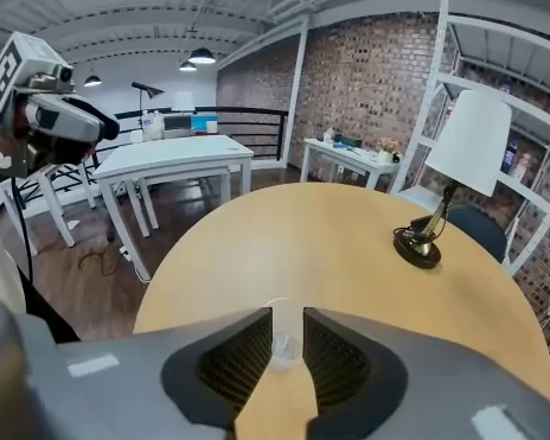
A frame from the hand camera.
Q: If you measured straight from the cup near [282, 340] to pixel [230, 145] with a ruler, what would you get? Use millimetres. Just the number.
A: 1121
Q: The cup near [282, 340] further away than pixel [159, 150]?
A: no
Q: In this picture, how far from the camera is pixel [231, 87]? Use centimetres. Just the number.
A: 458.9
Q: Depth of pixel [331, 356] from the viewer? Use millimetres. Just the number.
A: 76
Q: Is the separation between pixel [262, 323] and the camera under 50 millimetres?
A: no
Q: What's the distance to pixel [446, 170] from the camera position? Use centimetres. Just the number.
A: 24.4
